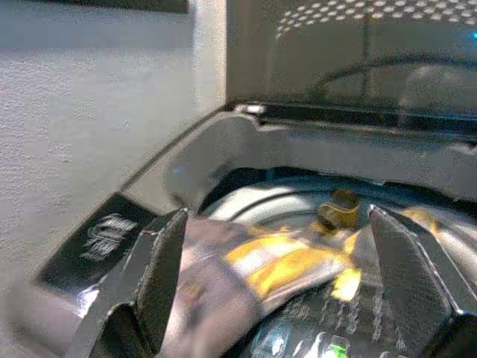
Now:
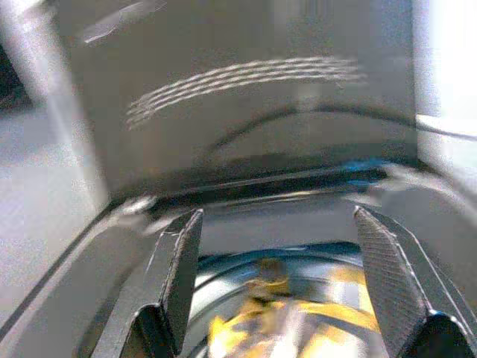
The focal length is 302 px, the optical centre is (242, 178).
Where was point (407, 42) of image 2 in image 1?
out of view
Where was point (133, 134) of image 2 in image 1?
[278, 37]
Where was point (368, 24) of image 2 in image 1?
out of view
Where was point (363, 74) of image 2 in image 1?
out of view
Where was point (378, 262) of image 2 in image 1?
on the gripper
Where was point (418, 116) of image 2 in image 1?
out of view
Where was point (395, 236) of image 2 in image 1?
on the gripper
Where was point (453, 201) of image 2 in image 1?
out of view
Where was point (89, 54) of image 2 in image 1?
out of view
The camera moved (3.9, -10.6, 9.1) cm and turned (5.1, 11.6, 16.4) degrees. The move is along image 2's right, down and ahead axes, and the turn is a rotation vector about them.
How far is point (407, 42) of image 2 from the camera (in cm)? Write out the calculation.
Match in image 1: out of view, so can't triangulate
Estimated depth: about 29.8 cm
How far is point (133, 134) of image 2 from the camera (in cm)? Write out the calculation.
Match in image 1: (278, 37)
Lens distortion: small
Without the rotation = (278, 37) rotated by (-5.1, -11.6, -16.4) degrees = (181, 71)
Shift in y = 71 - 134 = -63 px
Pixels from centre = 71 - 178 = -107 px
Depth = (focal length * move down - pixels from centre * move ahead) / shift = (302 * (-10.6) - (-107) * 9.1) / (-63) = (-3201.2 - (-973.7)) / (-63) = -2227.5 / (-63) = 35.4 cm
